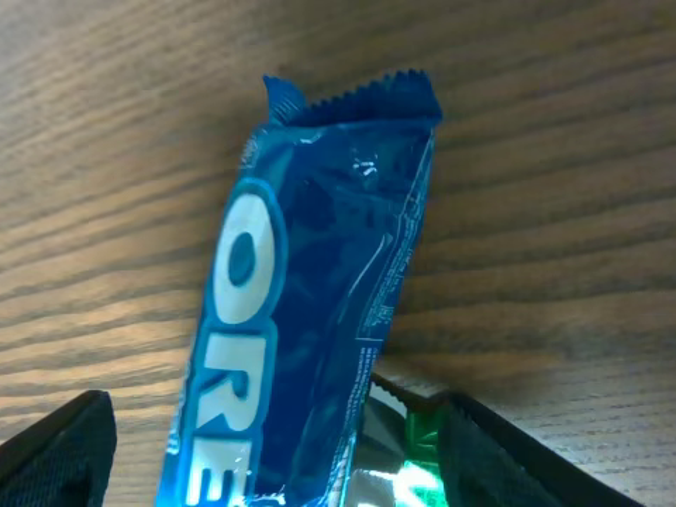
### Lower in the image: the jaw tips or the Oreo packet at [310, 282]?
In the image, the jaw tips appear lower than the Oreo packet at [310, 282].

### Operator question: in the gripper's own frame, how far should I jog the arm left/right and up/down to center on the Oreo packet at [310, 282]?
To line the gripper up with the Oreo packet at [310, 282] in its own frame, it should move 0.009 m right and 0.024 m up.

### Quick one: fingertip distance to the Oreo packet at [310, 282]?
The fingertips are 0.029 m from the Oreo packet at [310, 282].

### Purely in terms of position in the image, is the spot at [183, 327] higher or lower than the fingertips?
In the image, the spot at [183, 327] appears higher than the fingertips.

